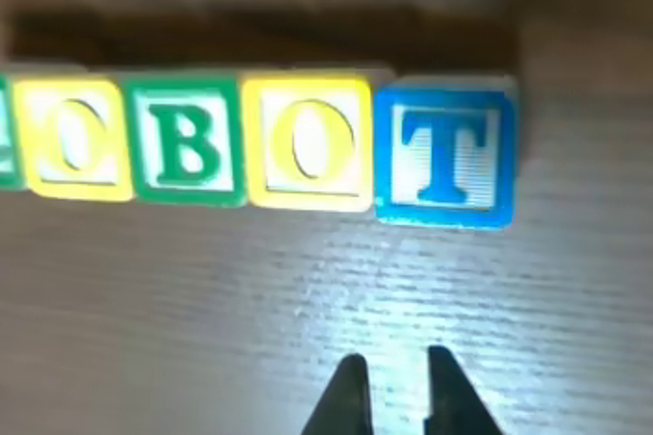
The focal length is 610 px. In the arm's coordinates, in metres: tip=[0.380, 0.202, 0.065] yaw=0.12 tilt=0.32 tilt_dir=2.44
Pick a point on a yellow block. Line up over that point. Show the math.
Yellow block: at (69, 108)
Spot straight below the gripper: (440, 256)
Error right in the picture: about -0.087 m
Error up in the picture: about 0.042 m
Picture right, in the arm's axes = (cos(yaw), sin(yaw)) = (cos(0.12), sin(0.12)) = (0.993, 0.120)
Picture up, in the arm's axes = (-sin(yaw), cos(yaw)) = (-0.120, 0.993)
Move = error right * picture right + error up * picture up = -0.087 * (0.993, 0.120) + 0.042 * (-0.120, 0.993) = (-0.091, 0.031) m
Goal = tip + move = (0.380, 0.202) + (-0.091, 0.031) = (0.289, 0.233) m
Distance to move = sqrt((-0.091)^2 + 0.031^2) = 0.096 m
Lined up before moving (within 0.02 m)? 0.096 >= 0.02, so no
